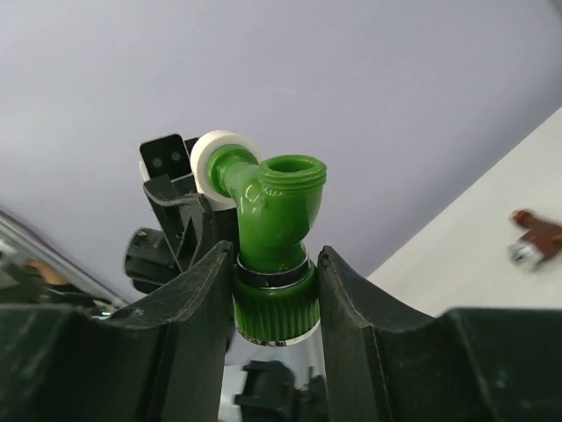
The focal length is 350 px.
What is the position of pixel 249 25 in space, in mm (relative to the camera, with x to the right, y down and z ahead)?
(-57, -321, 594)

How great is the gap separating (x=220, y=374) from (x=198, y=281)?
0.03m

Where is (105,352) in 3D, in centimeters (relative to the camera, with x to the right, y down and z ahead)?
(-2.3, 1.9, 4.5)

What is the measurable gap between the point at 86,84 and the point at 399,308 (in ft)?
2.31

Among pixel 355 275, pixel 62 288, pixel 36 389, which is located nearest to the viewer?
pixel 36 389

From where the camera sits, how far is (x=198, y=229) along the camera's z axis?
21.8cm

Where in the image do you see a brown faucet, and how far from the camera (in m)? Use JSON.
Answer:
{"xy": [537, 239], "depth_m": 0.414}

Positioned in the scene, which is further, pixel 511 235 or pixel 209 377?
pixel 511 235

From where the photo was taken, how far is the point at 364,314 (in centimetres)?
7.4

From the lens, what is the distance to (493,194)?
1.873ft

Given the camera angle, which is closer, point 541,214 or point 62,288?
point 541,214

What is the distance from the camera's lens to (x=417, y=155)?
67.9 cm

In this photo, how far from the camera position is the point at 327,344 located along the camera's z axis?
0.10 m

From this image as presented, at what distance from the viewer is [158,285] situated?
1.153ft

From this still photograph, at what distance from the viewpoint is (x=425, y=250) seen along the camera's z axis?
0.61 metres

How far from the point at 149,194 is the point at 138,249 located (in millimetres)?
93

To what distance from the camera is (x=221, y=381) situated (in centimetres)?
10.8

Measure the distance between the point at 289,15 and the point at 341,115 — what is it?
0.20 meters
